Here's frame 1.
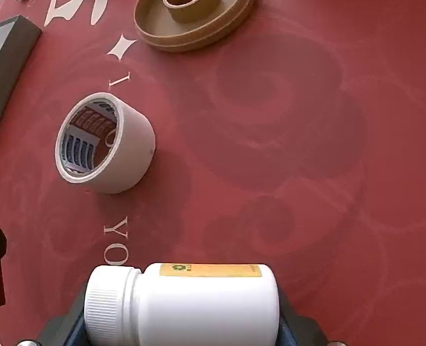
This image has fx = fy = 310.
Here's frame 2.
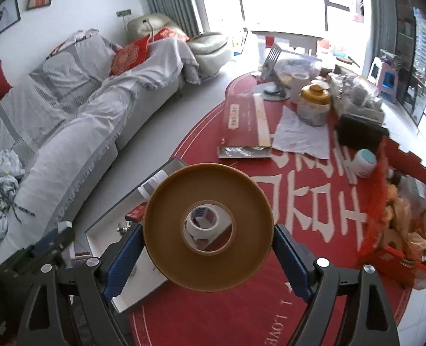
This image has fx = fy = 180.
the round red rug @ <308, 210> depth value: 0.302 m
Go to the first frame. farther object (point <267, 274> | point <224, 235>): point <224, 235>
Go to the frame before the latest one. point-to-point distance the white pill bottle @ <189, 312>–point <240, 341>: 0.018 m
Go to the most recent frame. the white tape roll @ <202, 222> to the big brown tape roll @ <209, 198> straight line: 0.223 m
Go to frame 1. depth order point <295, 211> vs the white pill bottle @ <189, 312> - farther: point <295, 211>
